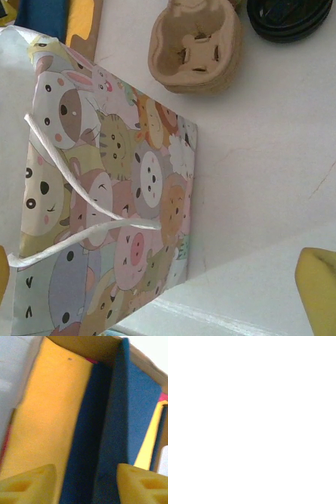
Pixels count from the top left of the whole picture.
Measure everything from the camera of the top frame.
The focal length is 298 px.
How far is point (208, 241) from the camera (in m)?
0.372
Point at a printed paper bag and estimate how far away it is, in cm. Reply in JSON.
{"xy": [112, 192], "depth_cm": 21.8}
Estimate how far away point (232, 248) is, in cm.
35.6
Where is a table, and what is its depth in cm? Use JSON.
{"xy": [300, 124], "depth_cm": 34.3}
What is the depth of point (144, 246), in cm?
25.6
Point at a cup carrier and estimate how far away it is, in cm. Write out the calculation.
Position in the image: (198, 41)
Edge pixels: (153, 27), (242, 36)
Size in the image = √((242 − 153)² + (36 − 27)²) = 89 px
Physical size ≈ 10.9 cm
Distance = focal length × physical size ÷ size in the image = 298 × 10.9 ÷ 89 = 36.5 cm
